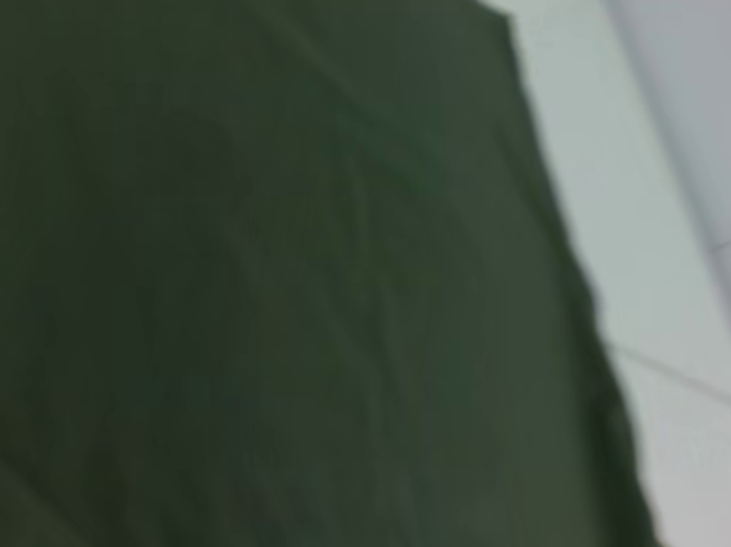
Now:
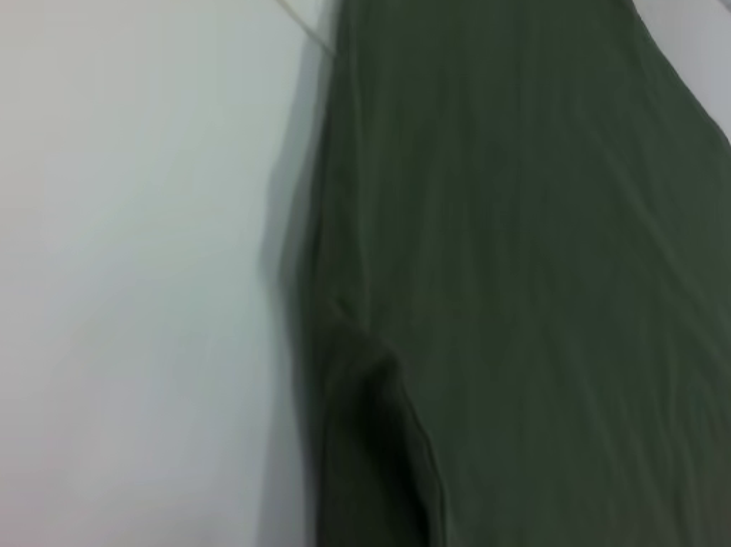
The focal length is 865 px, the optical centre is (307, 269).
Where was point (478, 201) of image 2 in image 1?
[59, 102]
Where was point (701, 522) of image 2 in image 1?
[408, 350]
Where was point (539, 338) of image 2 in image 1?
[170, 230]
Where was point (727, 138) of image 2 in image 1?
out of view
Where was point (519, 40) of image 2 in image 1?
out of view
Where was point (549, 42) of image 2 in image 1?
out of view
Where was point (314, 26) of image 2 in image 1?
out of view
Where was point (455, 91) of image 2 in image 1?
out of view
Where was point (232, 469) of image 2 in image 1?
out of view
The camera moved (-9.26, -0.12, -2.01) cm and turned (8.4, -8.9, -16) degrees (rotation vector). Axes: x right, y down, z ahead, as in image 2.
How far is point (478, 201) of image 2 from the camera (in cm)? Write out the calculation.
Match in image 1: (59, 102)
Lens distortion: small
With the camera's turn undone = (59, 102) rotated by (-8.4, 8.9, 16) degrees = (237, 192)
Shift in x = 237 - 478 = -241 px
Pixels from centre = 237 - 307 = -70 px
Depth = (focal length * move right - pixels from centre * move ahead) / shift = (865 * (-9.26) - (-70) * (-2.01)) / (-241) = (-8009.9 - 140.7) / (-241) = -8150.6 / (-241) = 33.8 cm
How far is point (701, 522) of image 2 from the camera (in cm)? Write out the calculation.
Match in image 1: (408, 350)
Lens distortion: small
With the camera's turn undone = (408, 350) rotated by (-8.4, 8.9, 16) degrees = (505, 529)
Shift in x = 505 - 701 = -196 px
Pixels from centre = 505 - 307 = 198 px
Depth = (focal length * move right - pixels from centre * move ahead) / shift = (865 * (-9.26) - 198 * (-2.01)) / (-196) = (-8009.9 - (-397.98)) / (-196) = -7611.92 / (-196) = 38.8 cm
